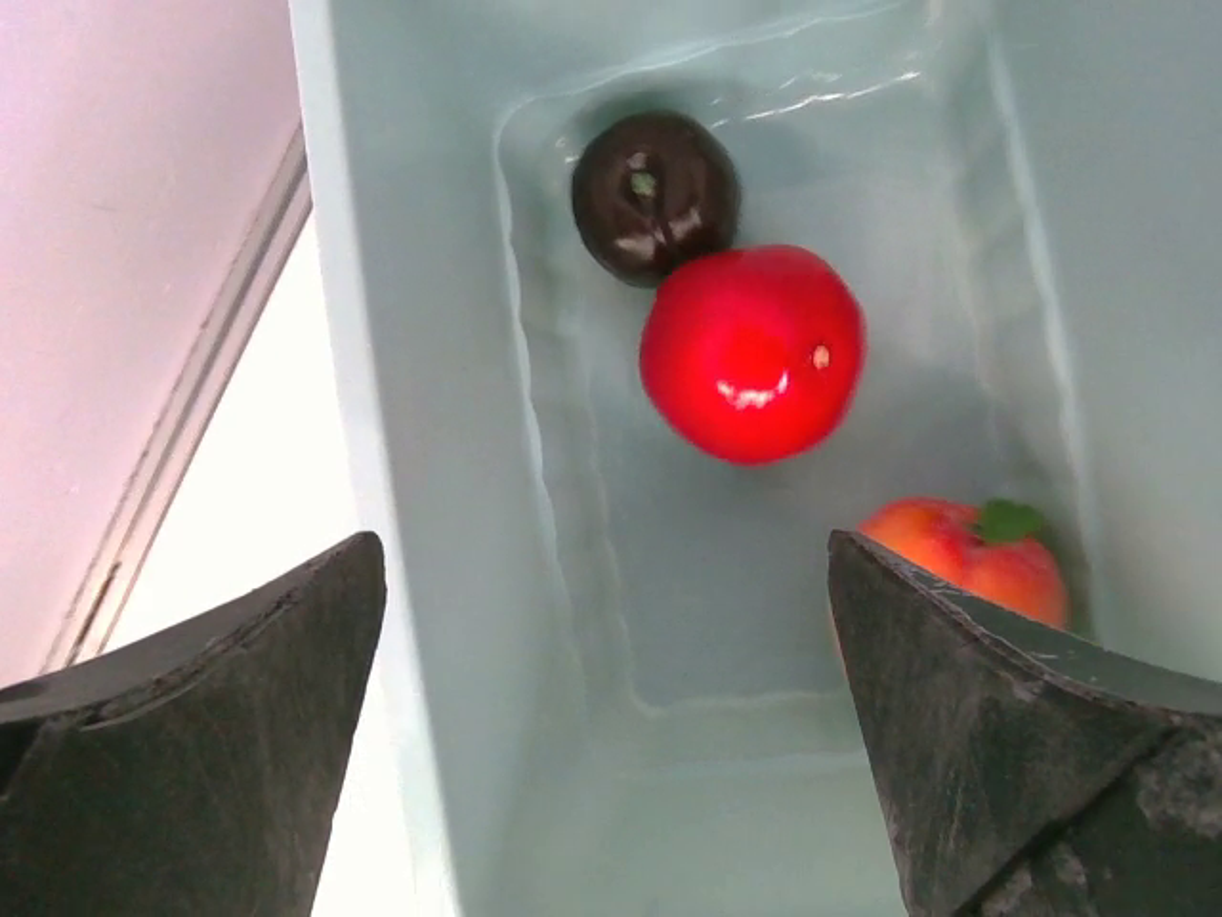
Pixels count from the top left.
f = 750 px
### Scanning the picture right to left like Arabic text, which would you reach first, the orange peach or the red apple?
the orange peach

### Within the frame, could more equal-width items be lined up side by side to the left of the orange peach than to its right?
yes

